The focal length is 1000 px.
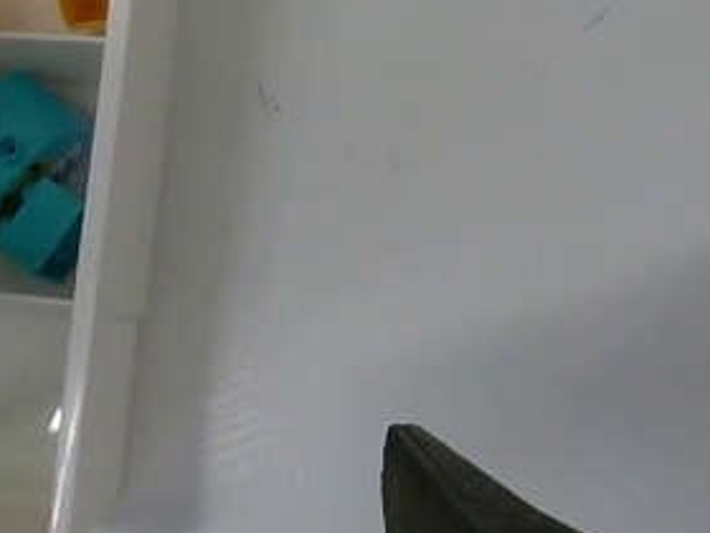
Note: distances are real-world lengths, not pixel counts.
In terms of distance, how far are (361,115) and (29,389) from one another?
0.163 metres

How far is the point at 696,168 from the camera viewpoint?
0.370 metres

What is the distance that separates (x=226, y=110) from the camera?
37.9 centimetres

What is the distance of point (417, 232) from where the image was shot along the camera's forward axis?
1.218ft

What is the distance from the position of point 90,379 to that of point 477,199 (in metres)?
0.160

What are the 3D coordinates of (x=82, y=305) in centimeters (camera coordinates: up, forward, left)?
(-1.1, 27.9, 7.8)

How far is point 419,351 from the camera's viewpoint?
367 mm

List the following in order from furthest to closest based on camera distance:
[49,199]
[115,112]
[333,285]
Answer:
[333,285]
[49,199]
[115,112]

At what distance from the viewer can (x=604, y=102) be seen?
0.374 meters

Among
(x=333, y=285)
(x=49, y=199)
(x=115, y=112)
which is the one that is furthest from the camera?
(x=333, y=285)

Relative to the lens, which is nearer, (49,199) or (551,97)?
(49,199)

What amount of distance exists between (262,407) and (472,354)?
0.078 metres

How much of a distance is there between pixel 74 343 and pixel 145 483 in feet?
0.346

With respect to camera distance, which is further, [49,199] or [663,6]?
[663,6]

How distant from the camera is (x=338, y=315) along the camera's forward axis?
36.9 cm

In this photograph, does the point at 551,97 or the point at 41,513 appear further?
the point at 551,97

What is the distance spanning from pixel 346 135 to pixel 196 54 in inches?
2.60

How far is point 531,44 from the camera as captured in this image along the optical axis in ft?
1.237

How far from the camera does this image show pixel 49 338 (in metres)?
0.369

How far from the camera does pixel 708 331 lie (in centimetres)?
36.4

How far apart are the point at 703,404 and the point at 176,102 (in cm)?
21.8

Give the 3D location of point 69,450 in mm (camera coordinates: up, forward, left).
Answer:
(-53, 276, 82)

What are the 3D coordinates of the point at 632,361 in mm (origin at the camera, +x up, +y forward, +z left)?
(-34, 364, -95)
